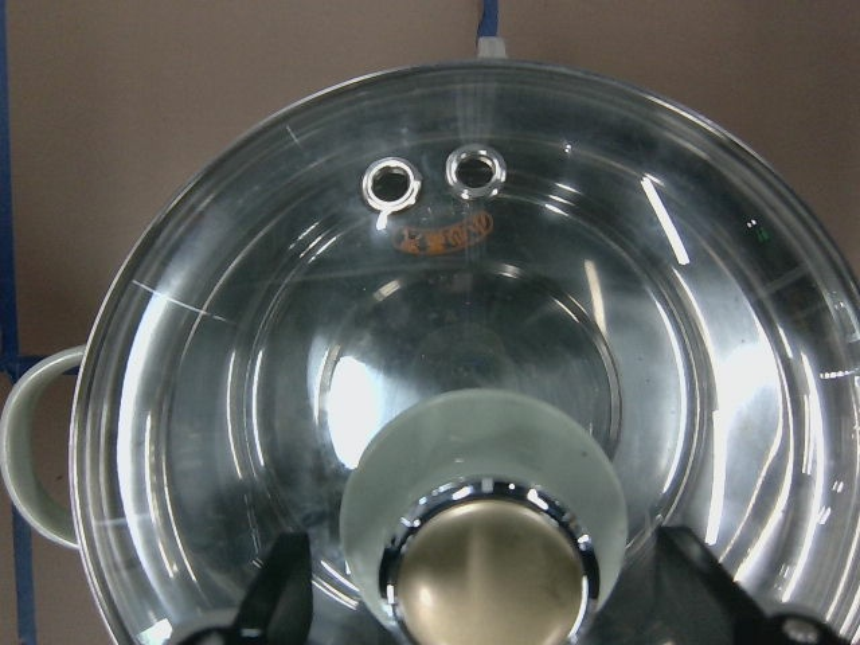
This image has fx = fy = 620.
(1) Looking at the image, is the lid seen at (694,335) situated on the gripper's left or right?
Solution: right
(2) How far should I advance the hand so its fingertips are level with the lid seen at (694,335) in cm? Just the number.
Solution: 7
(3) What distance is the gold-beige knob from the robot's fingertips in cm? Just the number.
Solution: 4
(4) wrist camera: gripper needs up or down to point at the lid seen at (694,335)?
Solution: up
